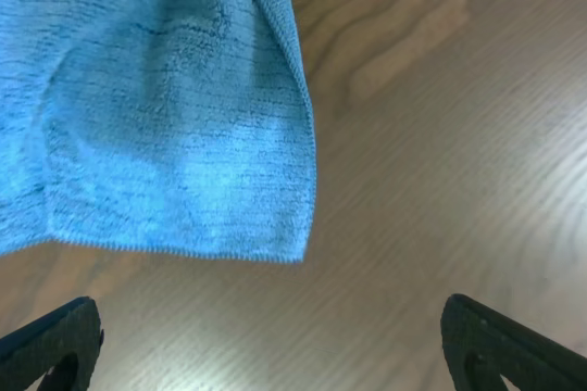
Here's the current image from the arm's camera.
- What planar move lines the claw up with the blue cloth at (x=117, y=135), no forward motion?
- That's 7.8 centimeters left and 2.2 centimeters up.
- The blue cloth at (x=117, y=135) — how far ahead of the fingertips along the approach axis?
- It's 10.9 centimeters.
